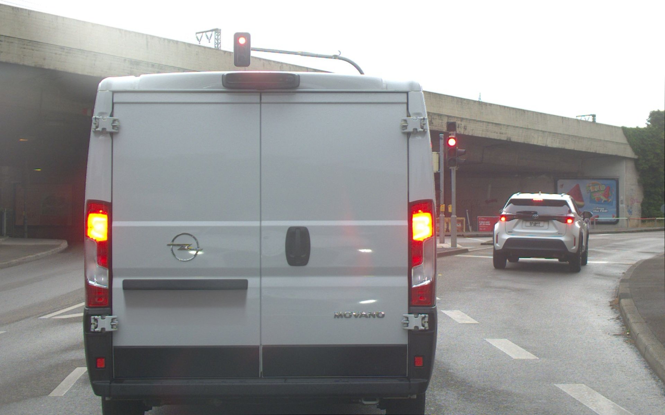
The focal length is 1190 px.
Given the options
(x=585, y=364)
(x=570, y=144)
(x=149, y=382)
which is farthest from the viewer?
(x=570, y=144)

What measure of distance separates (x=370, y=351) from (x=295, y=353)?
0.42m

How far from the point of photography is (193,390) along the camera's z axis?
6.61 metres

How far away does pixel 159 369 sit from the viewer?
6.62 m

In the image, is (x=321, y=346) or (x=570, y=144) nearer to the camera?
(x=321, y=346)

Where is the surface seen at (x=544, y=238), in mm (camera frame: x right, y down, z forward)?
(4237, 688, 23418)

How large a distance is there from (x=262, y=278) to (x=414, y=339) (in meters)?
0.92

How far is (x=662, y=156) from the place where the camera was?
72503 mm

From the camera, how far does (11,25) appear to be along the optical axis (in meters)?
36.1

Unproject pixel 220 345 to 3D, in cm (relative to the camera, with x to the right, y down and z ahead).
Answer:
(-62, 79, 667)

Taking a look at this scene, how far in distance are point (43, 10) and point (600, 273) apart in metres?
21.3

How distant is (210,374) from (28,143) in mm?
53707

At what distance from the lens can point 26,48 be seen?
3663 cm

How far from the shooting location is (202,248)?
6667 millimetres

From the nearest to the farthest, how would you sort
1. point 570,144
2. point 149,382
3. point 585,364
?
point 149,382 → point 585,364 → point 570,144

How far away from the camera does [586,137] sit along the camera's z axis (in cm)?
6580

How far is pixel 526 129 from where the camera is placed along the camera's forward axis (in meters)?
60.7

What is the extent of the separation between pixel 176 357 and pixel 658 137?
228 feet

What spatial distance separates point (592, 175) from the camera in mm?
71780

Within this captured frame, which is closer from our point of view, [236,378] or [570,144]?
[236,378]

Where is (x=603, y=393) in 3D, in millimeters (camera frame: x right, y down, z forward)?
(2144, 1481, 9316)

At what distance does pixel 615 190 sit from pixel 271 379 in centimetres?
6729
